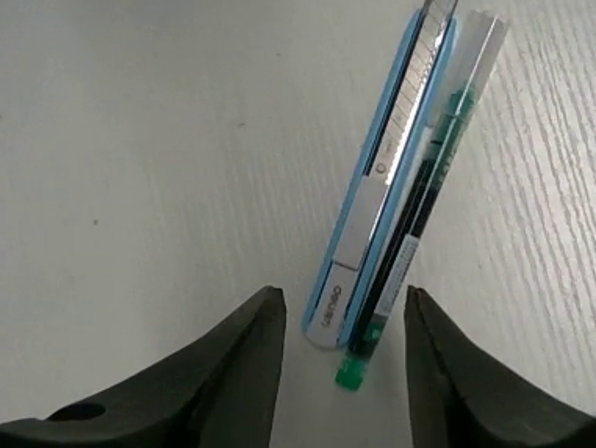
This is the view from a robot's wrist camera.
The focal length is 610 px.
[INFO] farthest of the spot at (x=208, y=357) and the spot at (x=354, y=257): spot at (x=354, y=257)
[INFO] the spot at (x=72, y=135) z distance from camera (cm): 25
[INFO] the spot at (x=338, y=259) or the spot at (x=71, y=318) farther away: spot at (x=71, y=318)
[INFO] camera depth of the spot at (x=5, y=376) (cm): 26
[INFO] the spot at (x=343, y=121) z distance from camera (cm): 23
[INFO] 3D dist the spot at (x=338, y=259) to the spot at (x=5, y=376) (cm): 15
